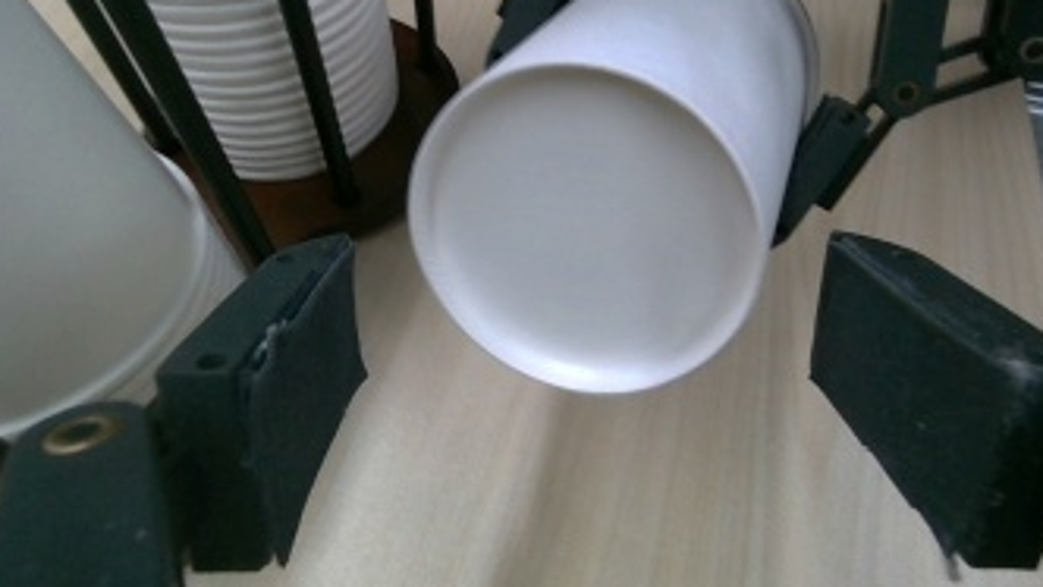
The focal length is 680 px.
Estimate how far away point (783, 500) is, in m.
0.173
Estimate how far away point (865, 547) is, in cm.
16.7
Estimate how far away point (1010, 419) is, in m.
0.062
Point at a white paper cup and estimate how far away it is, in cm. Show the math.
Position in the image: (601, 161)
Endpoints: (525, 41), (752, 302)
Size in the image = √((752 - 525)² + (302 - 41)²) = 346 px
Real size ≈ 4.9 cm
Distance from the camera = focal length · real size / size in the image = 680 · 4.9 / 346 = 9.6 cm
